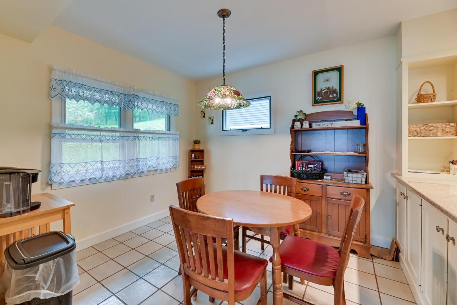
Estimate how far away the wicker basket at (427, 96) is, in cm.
212.1
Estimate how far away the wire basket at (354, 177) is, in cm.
245.3
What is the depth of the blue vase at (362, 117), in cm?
251.4
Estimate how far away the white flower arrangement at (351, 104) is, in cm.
262.5
